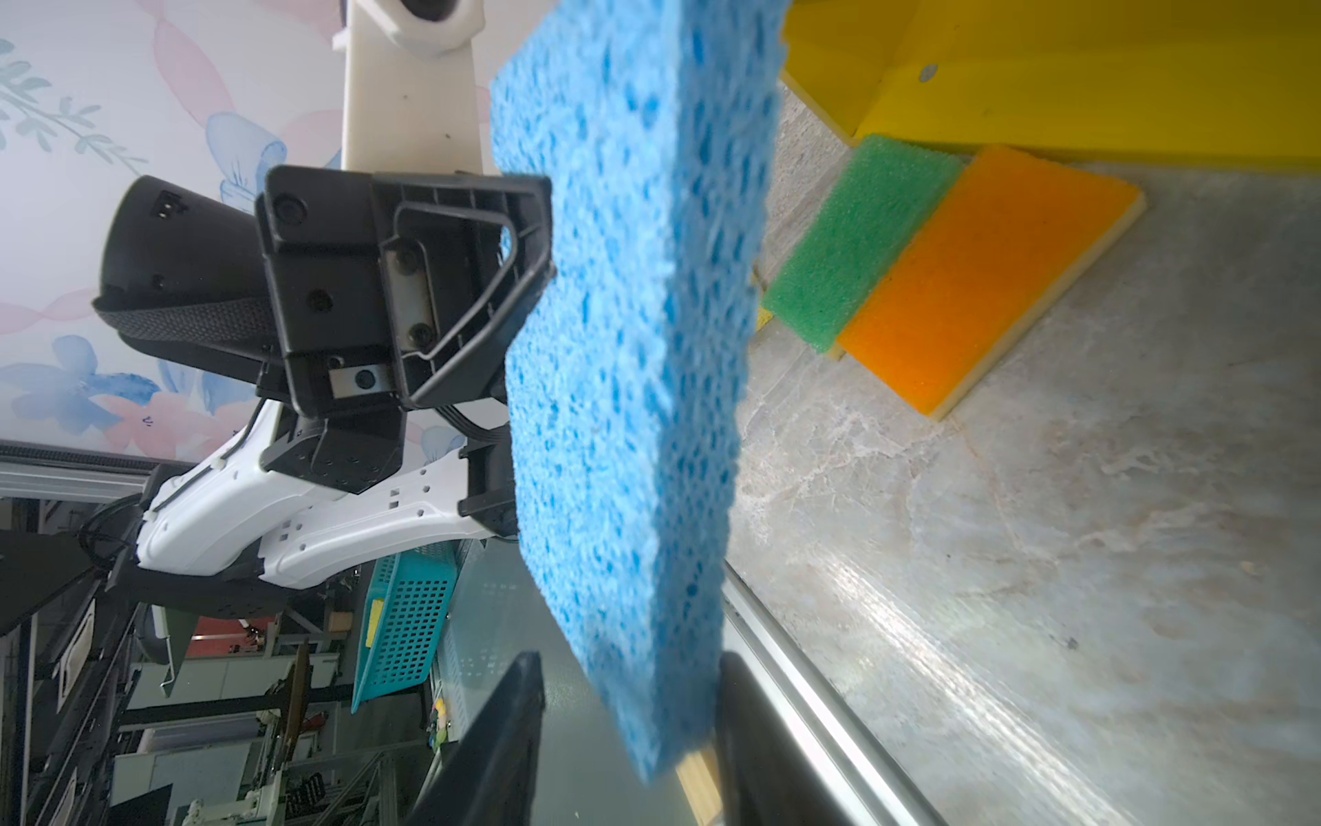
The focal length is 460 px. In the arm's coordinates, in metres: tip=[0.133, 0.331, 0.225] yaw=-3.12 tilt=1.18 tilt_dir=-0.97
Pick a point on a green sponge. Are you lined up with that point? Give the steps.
Green sponge: pixel (896, 179)
Going straight down, the gripper lands at: (620, 677)
Offset right in the picture ≈ 0.028 m
Offset up in the picture ≈ 0.232 m
Picture right, in the arm's axes = (cos(yaw), sin(yaw)) = (cos(-3.12), sin(-3.12)) = (-1.000, -0.022)
Picture up, in the arm's axes = (-sin(yaw), cos(yaw)) = (0.022, -1.000)
Move = offset right × picture right + offset up × picture up = 0.028 × (-1.000, -0.022) + 0.232 × (0.022, -1.000) = (-0.023, -0.233) m
Target = tip + move = (0.133, 0.331) + (-0.023, -0.233) = (0.110, 0.098) m
Length of the move = √((-0.023)² + (-0.233)²) = 0.234 m
Lined up (within 0.02 m)? 0.234 ≥ 0.02, so no
